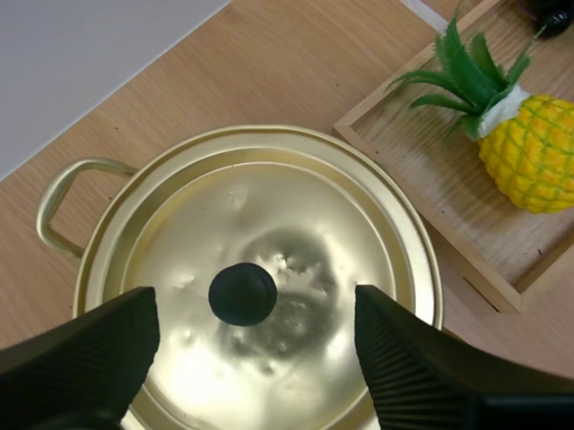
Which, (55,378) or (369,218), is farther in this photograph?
(369,218)

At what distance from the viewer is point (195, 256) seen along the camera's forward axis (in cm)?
16.8

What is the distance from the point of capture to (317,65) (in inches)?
10.56

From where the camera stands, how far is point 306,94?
0.264 m

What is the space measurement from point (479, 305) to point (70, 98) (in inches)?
13.26

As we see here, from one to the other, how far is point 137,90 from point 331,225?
0.669 feet

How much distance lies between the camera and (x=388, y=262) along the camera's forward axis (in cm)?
16.3

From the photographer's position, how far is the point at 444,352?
2.66 inches

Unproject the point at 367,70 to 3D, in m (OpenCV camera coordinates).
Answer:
(0.057, -0.109, 0.265)

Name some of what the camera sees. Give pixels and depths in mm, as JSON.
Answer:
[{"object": "black knob", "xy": [243, 295], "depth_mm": 135}]

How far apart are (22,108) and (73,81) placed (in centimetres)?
4.6

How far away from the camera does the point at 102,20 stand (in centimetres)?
29.0

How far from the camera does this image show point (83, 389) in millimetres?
77

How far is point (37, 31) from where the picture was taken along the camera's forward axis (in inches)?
11.48

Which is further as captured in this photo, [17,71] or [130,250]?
[17,71]

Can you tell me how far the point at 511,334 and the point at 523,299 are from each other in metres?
0.033

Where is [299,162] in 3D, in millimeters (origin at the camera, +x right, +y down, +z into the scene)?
(3, -25, 177)

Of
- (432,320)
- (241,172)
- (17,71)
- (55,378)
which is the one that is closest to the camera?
(55,378)
